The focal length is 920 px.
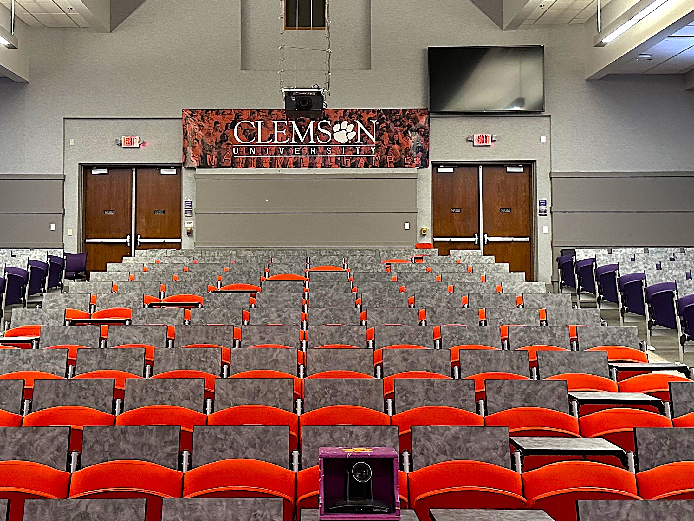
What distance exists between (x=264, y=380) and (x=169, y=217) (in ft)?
40.6

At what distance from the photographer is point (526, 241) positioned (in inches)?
710

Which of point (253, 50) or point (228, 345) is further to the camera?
point (253, 50)

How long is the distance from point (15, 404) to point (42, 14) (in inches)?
488

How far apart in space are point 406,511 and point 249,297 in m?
6.41

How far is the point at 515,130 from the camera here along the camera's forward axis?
58.0 ft

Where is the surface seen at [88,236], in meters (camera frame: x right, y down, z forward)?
(-5.06, -0.47, 17.68)

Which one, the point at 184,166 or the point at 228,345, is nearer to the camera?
the point at 228,345

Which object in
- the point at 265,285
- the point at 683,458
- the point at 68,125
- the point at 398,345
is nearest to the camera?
the point at 683,458

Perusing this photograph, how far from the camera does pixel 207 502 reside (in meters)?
3.34

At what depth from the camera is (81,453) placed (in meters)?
4.43

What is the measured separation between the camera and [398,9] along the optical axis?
17.4m

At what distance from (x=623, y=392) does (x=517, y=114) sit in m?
12.1

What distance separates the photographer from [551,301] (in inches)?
392

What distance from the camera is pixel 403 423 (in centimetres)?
521

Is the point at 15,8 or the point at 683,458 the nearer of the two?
the point at 683,458

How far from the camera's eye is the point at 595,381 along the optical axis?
631 centimetres

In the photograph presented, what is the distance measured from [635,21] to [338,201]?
6.51 metres

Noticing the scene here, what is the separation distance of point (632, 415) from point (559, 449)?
1.09 meters

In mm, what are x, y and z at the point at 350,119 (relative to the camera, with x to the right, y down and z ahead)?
(64, -2696, 17427)

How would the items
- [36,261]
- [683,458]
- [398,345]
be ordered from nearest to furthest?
[683,458], [398,345], [36,261]

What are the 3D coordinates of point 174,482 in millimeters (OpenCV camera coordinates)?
(-756, 969, 4020)

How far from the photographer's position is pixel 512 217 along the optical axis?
708 inches
